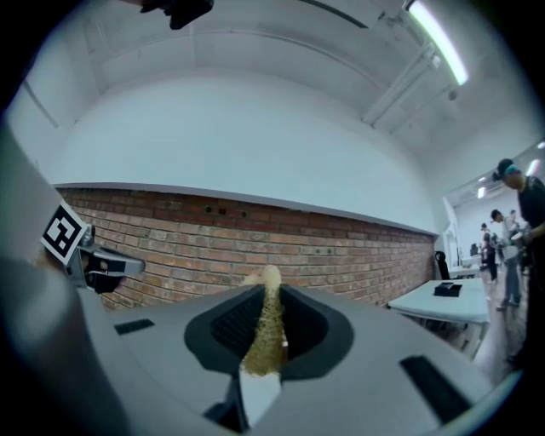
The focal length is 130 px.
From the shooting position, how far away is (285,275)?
0.65 meters

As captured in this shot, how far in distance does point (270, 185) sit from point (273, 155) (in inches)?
7.80

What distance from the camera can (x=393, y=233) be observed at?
0.98m

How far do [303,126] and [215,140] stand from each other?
2.073 feet

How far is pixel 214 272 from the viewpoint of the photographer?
57.0 centimetres

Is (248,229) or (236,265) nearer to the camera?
(236,265)

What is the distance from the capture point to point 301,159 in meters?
0.71

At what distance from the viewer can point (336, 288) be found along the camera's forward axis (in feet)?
2.31

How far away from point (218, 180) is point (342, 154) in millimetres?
883

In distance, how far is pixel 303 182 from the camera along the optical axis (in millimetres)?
669

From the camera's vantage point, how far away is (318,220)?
2.601 ft

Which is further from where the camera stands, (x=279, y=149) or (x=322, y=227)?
(x=322, y=227)

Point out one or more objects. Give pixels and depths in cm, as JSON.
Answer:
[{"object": "sponge", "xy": [267, 328], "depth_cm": 8.8}]

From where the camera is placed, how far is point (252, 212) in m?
0.70

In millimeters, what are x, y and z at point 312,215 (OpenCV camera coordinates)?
(239, -24, 788)

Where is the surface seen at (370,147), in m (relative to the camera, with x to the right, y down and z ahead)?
(0.986, -0.734, 1.027)

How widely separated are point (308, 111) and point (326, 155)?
1.689ft
